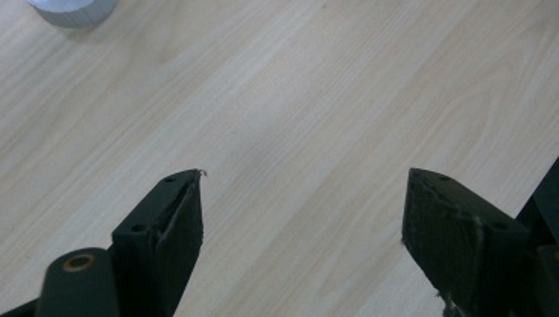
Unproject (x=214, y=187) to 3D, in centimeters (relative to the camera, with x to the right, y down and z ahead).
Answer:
(-4.0, 1.8, 20.4)

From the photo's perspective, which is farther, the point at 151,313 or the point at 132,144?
the point at 132,144

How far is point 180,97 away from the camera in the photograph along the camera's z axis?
0.216 metres

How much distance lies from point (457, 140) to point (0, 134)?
293mm

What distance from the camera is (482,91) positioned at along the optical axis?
0.751 ft

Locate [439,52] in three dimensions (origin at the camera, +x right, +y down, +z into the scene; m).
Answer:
(0.113, -0.075, 0.234)

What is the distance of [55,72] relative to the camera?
215 mm

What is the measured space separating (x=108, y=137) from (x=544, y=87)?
0.298m

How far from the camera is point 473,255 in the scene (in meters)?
0.069

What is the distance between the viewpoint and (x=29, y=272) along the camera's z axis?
0.187 m

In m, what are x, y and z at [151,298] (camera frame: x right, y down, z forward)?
(-0.027, 0.029, 0.068)

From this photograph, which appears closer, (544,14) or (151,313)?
(151,313)

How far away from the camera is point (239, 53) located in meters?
0.225

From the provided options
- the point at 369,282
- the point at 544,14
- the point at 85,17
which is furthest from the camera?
the point at 544,14

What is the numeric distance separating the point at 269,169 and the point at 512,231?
15.3 cm

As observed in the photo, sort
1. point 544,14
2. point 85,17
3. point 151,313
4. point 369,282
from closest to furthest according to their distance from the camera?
point 151,313 → point 369,282 → point 85,17 → point 544,14

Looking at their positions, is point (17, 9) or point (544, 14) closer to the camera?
point (17, 9)

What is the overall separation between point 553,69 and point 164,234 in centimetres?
28.7

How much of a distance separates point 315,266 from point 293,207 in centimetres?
3.8

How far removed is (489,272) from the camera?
6.7 centimetres

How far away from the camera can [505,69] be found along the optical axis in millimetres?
234

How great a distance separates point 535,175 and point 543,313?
20.3 centimetres

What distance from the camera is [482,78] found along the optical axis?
231 millimetres
